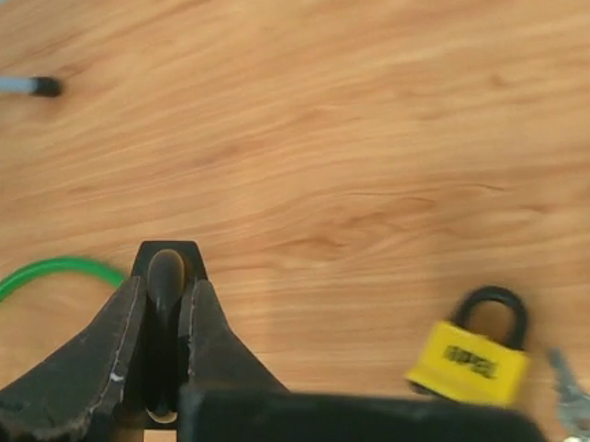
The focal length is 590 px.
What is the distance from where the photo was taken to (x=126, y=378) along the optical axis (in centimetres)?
8.3

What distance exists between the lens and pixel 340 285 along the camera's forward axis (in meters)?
0.366

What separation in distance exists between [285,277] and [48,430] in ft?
1.123

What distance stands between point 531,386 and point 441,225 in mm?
94

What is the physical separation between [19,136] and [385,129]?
361mm

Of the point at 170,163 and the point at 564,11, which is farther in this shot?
the point at 170,163

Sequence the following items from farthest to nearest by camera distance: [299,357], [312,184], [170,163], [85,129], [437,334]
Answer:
[85,129] > [170,163] > [312,184] > [299,357] > [437,334]

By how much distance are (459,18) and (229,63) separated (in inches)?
6.43

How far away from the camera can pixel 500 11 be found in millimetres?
370

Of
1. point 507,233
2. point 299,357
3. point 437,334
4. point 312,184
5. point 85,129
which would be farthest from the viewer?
point 85,129

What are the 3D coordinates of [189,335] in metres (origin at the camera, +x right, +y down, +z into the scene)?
(-0.018, 0.020, 0.100)

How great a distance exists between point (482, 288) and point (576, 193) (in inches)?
2.65

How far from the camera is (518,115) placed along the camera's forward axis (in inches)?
13.79

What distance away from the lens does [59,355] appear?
8.9 centimetres

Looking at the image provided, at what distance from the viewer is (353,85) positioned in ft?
1.307

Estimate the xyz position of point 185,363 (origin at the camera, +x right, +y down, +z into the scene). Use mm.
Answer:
(-17, 22, 88)

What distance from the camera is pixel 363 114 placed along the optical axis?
390mm

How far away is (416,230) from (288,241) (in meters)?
0.080

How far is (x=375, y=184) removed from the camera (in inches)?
14.71

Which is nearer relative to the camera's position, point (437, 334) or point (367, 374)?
point (437, 334)

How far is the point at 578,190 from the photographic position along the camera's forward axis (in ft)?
1.077

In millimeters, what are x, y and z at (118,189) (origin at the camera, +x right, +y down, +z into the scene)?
(-144, -26, 464)

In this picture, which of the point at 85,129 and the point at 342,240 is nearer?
the point at 342,240
